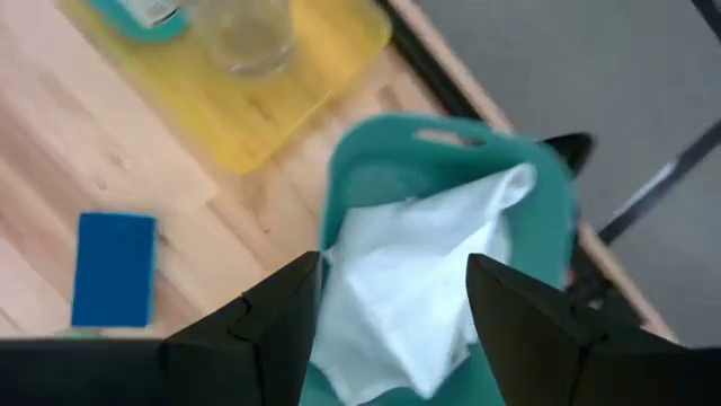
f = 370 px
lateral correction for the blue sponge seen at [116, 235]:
left
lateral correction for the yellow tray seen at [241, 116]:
left
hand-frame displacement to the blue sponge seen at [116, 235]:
left: 23 cm, down: 9 cm, forward: 20 cm
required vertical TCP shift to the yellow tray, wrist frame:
up: 1 cm
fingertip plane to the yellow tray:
27 cm
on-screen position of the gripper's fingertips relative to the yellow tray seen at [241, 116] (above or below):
below
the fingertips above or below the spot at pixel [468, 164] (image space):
below
